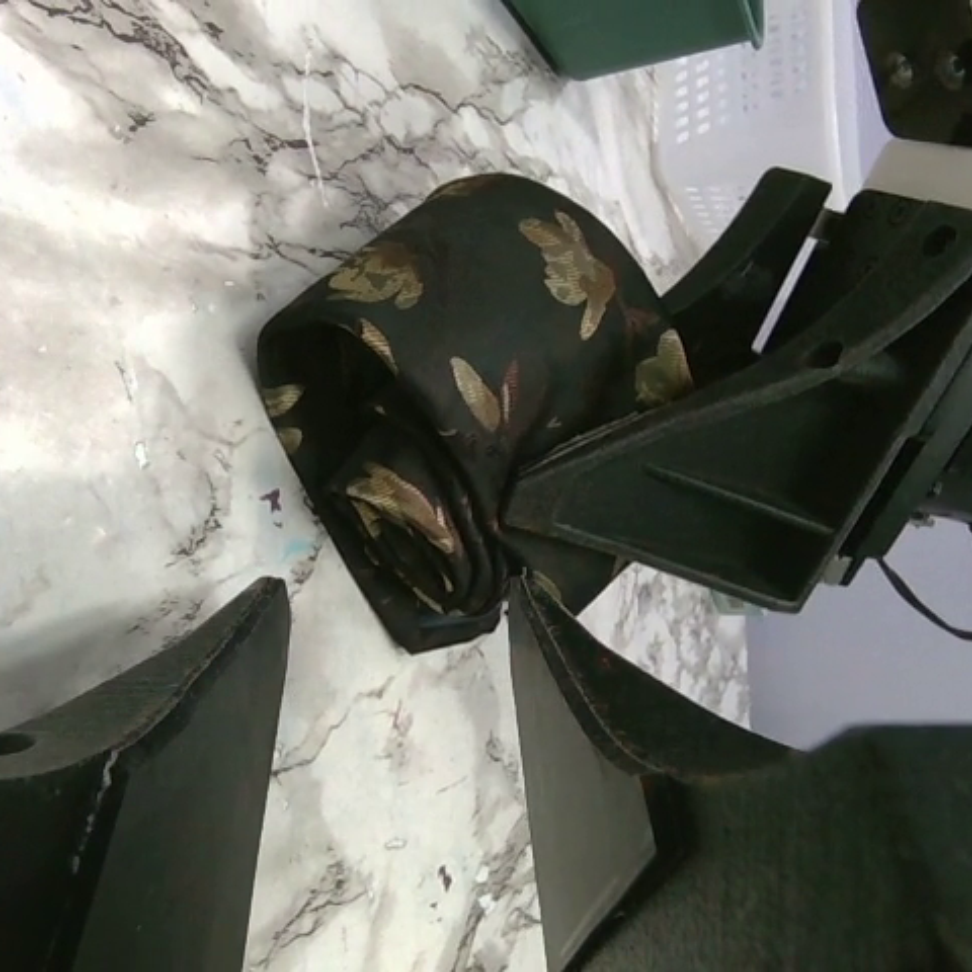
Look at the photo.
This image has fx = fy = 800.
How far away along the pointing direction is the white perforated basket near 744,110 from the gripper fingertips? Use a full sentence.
The approach depth from the fingertips to the white perforated basket near 744,110 is about 37.5 cm.
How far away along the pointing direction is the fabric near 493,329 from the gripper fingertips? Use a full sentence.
The approach depth from the fingertips to the fabric near 493,329 is about 5.4 cm.
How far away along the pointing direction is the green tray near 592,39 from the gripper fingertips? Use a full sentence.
The approach depth from the fingertips to the green tray near 592,39 is about 27.7 cm.
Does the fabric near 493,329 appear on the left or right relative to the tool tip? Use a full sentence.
The fabric near 493,329 lies to the gripper's right.
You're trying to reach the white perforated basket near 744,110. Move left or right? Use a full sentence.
The white perforated basket near 744,110 is positioned to the gripper's right.
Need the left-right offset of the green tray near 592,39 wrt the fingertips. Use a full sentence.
In the left-right direction, the green tray near 592,39 is displaced from the claw by 7.3 cm to the right.
